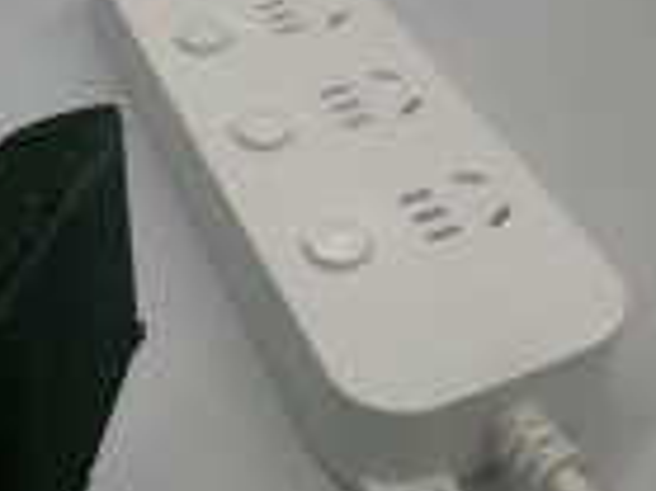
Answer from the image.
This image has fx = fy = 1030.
Has the point at (304, 380) got more than 43 cm of space between it and the camera? no
Distance of the power strip at (342, 167) from the lens in cm? about 23.8 cm
What is the distance between the camera and the point at (210, 59) in cm? about 26.6 cm
i need the depth for the point at (233, 2)
Give it in cm. about 28.5 cm
Between the point at (7, 21) and the point at (469, 280), which is at greater depth? the point at (7, 21)
What's the camera's distance to the point at (214, 49) in cm? about 26.9 cm
need distance the point at (233, 2) to the power strip at (342, 167)
Give it in cm. about 7.4 cm
